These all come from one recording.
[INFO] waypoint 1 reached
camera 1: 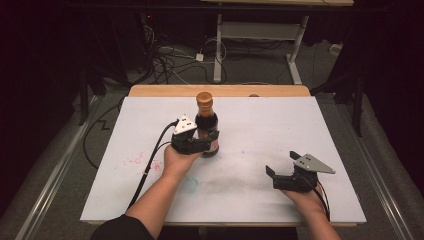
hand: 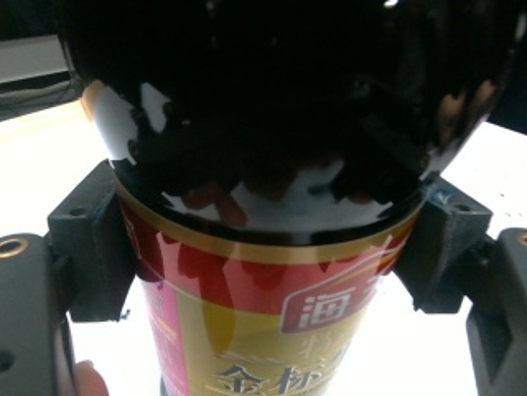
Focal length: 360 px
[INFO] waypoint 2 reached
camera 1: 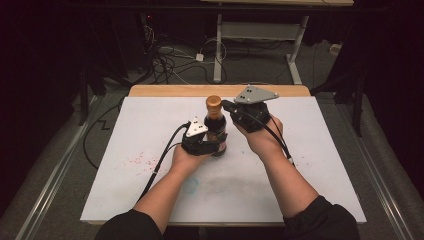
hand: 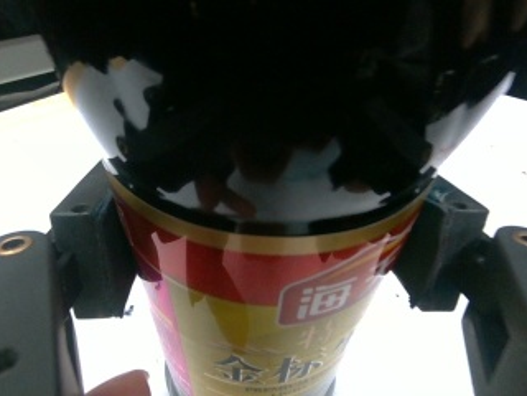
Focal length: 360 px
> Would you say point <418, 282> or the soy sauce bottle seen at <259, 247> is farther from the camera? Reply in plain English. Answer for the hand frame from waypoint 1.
The more distant is point <418, 282>.
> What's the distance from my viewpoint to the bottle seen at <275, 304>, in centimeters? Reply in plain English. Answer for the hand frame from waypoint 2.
7.3 cm.
